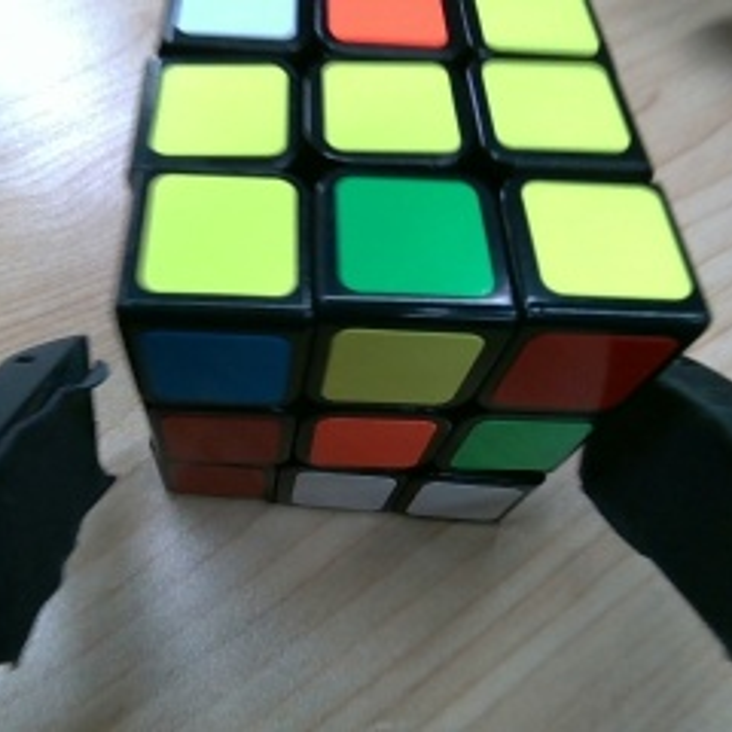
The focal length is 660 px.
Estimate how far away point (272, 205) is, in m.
0.062
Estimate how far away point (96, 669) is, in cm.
9.6
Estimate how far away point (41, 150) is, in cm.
15.1
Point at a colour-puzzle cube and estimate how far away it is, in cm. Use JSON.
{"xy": [407, 294], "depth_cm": 5.8}
